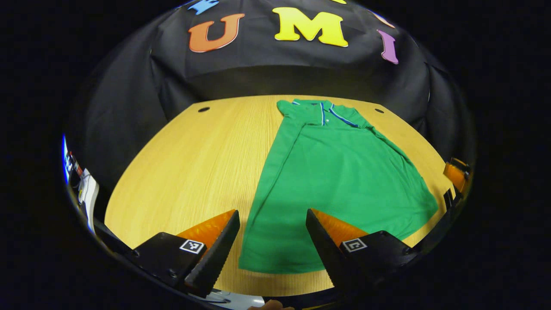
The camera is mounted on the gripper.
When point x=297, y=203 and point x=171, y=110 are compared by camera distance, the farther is point x=171, y=110.
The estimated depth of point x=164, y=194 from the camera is 0.189 m.
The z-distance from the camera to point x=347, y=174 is 0.216 m.
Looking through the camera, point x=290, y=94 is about 0.586 m away.
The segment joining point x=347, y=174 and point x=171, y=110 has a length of 0.892 m.
